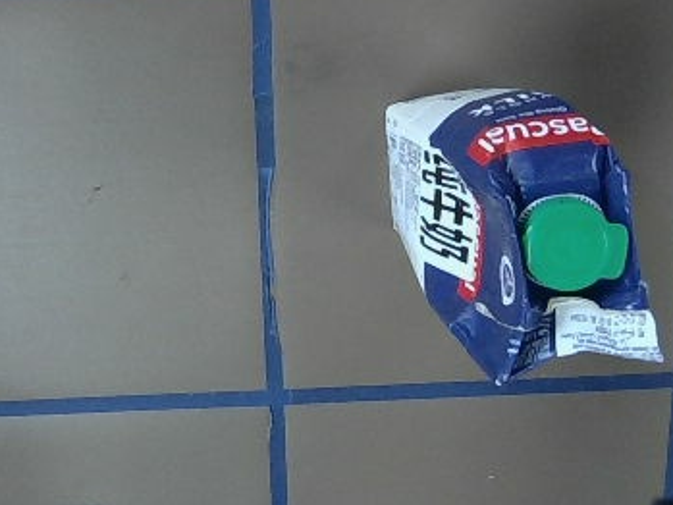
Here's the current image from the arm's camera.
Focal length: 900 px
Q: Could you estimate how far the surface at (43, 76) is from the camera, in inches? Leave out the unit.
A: 18.2
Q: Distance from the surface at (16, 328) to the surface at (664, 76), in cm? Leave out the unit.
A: 38.2
